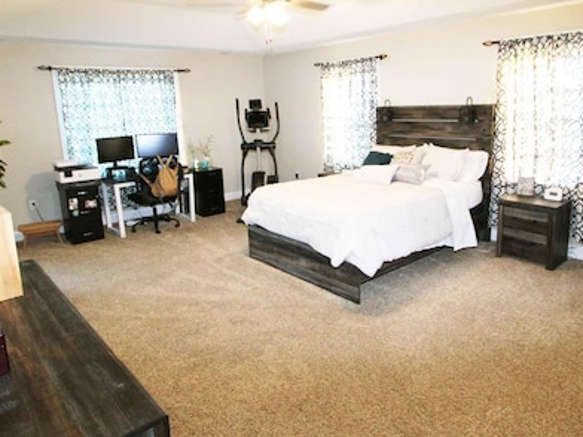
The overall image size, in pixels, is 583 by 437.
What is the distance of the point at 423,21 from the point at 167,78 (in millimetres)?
3658

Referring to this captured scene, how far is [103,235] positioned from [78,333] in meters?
3.96

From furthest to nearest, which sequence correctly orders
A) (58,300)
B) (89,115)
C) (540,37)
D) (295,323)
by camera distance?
(89,115) > (540,37) > (295,323) > (58,300)

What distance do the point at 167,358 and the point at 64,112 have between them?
4017mm

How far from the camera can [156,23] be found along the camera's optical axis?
525cm

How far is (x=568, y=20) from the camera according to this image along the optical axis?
3720 mm

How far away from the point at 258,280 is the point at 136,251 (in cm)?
174

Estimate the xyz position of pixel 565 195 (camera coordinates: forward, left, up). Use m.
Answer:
(3.98, -2.59, 0.22)

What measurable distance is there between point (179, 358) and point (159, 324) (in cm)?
52

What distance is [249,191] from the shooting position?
7477mm

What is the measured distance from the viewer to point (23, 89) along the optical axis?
5.34 m

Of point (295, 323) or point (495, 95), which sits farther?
point (495, 95)

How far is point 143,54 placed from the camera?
19.8 feet

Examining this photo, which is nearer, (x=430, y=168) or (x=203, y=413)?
(x=203, y=413)

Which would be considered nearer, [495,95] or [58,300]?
[58,300]

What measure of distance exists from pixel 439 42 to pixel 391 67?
0.69 m

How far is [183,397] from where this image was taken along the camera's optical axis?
2560 mm

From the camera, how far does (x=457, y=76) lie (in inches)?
182

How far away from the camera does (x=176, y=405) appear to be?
250 cm

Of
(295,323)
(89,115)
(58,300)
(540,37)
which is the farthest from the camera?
(89,115)

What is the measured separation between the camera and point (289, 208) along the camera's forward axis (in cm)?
389

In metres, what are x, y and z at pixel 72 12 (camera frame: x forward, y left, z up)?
(4.69, 2.30, 2.18)

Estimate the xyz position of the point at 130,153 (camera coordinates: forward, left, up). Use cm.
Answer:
(590, 209, 86)
